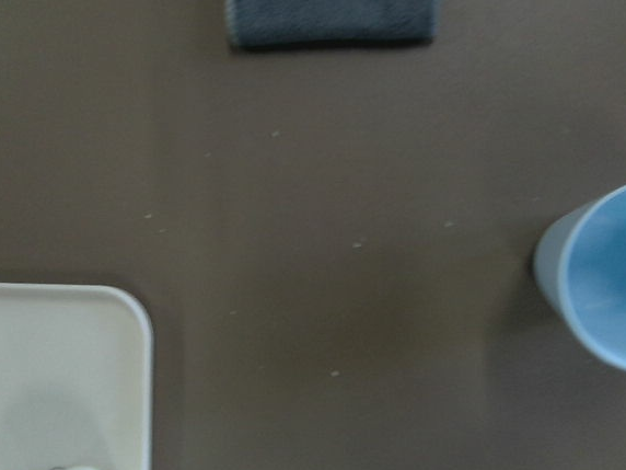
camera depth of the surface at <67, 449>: 33.2 cm.
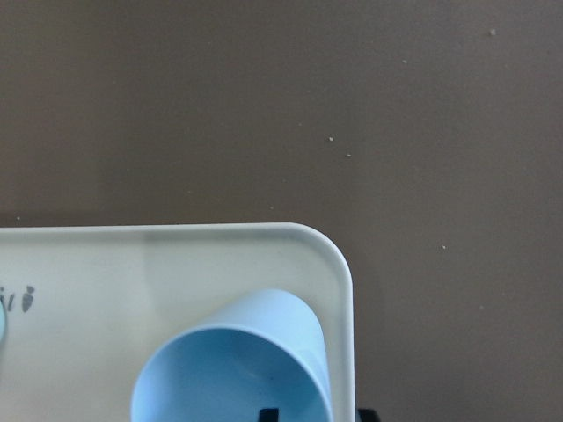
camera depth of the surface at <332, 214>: 22.0 cm.
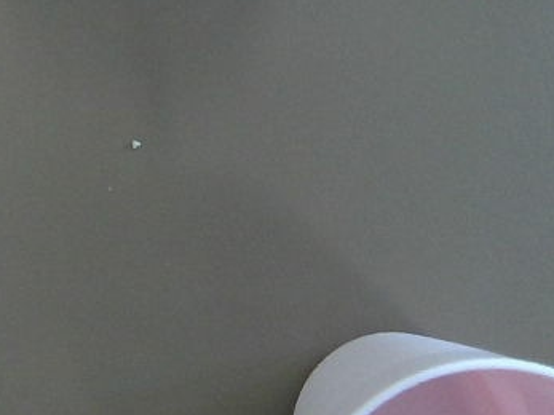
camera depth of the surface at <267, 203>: 21.8 cm.
